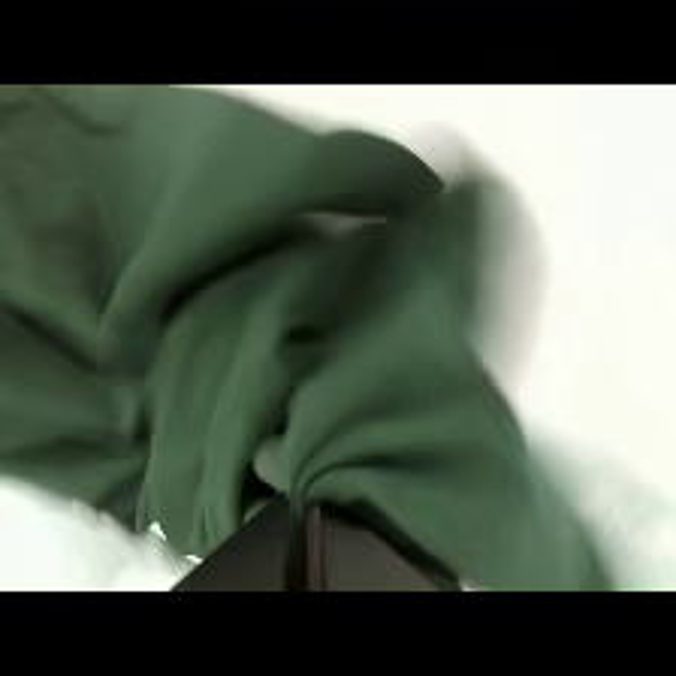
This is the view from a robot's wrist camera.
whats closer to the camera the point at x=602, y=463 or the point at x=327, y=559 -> point at x=327, y=559
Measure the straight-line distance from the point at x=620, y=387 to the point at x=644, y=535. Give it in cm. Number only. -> 5.9
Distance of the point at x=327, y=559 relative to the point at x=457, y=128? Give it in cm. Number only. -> 20.0
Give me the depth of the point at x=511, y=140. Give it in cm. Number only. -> 27.0
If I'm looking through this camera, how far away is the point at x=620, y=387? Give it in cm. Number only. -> 26.9
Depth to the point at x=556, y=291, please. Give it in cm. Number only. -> 27.4
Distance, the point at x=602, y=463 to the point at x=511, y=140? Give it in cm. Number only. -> 13.3
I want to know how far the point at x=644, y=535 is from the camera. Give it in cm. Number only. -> 27.2
